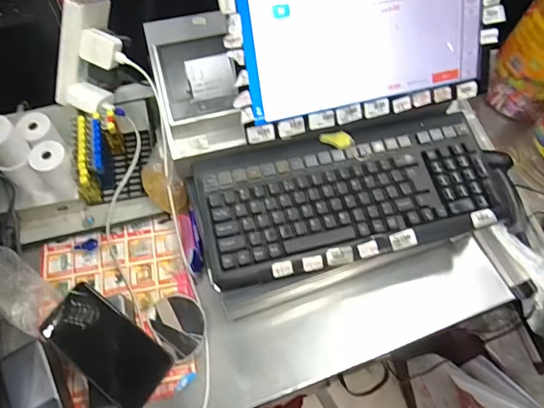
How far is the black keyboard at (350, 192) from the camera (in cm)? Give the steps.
Edges: (199, 229), (509, 162)
Actual span ≈ 41.0 cm
Span in the image = √((509 − 199)² + (229 − 162)²) = 317 px
Focal length ≈ 430 px
Depth = focal length × actual span / span in the image = 430 × 41.0 / 317 = 55.6 cm
